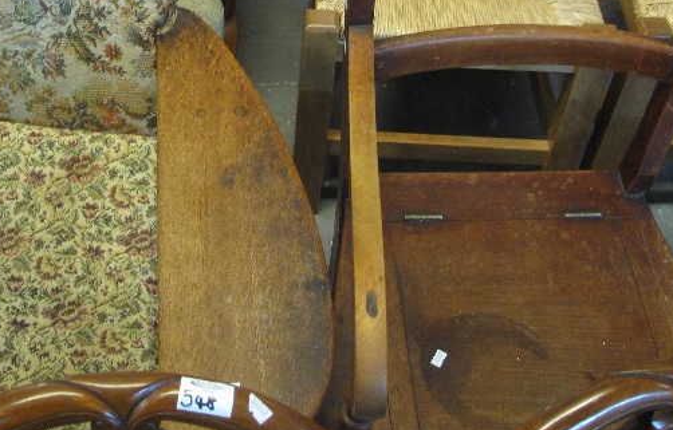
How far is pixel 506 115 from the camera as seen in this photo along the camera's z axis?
6.20 feet

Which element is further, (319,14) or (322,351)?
(319,14)

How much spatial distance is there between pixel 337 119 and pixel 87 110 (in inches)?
31.0

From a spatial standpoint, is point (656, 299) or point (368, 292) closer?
point (368, 292)

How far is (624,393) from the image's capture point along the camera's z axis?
592mm

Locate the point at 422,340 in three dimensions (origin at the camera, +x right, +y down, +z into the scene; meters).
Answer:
(0.09, 0.14, 1.03)

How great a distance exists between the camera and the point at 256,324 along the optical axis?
0.83 metres

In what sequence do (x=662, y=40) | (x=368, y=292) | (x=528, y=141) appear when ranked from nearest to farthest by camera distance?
1. (x=368, y=292)
2. (x=662, y=40)
3. (x=528, y=141)

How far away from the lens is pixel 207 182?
0.94 metres

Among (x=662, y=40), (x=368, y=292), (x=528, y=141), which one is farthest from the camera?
(x=528, y=141)

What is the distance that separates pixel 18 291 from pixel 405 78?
3.71 ft

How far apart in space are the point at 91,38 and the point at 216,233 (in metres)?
0.35

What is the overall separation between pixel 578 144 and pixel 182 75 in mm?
700

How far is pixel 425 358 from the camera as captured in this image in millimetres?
1017

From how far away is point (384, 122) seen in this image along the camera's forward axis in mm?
1862

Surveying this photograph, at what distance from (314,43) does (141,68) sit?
253 millimetres

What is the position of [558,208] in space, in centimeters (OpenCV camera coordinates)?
(27, -1, 116)

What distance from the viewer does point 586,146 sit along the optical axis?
1.61 meters

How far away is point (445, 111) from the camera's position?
1886mm

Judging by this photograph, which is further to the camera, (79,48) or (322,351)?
(79,48)

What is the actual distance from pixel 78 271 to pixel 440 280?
411 mm

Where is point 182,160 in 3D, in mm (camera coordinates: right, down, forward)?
(-161, -57, 957)

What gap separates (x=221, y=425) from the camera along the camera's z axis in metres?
0.56
